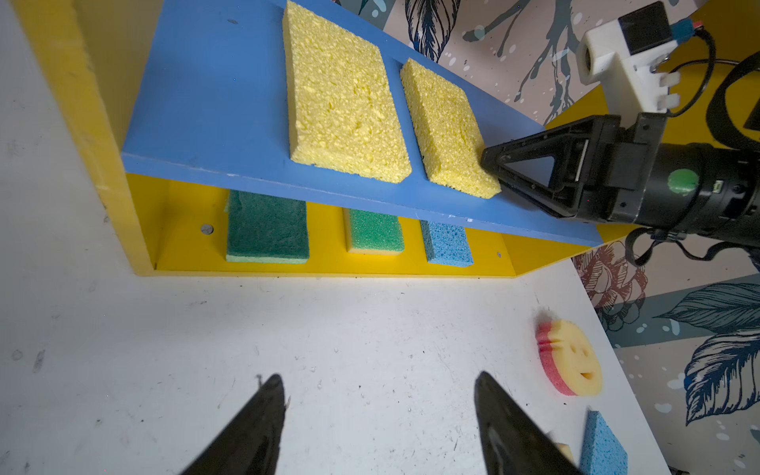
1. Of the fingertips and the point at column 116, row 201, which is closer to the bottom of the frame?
the fingertips
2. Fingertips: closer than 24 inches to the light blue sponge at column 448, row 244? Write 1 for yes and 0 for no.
1
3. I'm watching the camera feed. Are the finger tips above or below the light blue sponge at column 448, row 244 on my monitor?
below
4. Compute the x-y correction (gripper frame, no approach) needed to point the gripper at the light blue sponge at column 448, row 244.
right by 3.9 inches, then down by 3.8 inches
